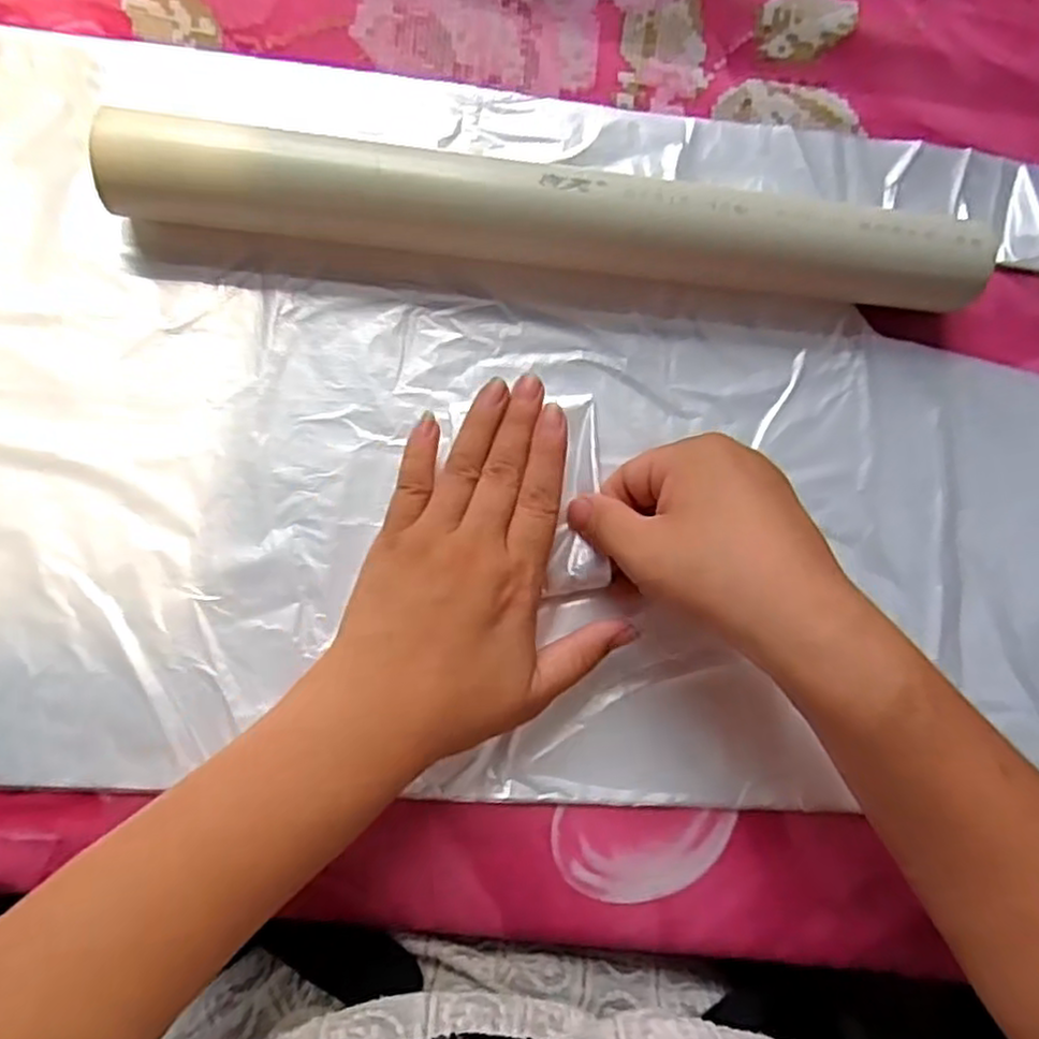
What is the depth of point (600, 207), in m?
0.289
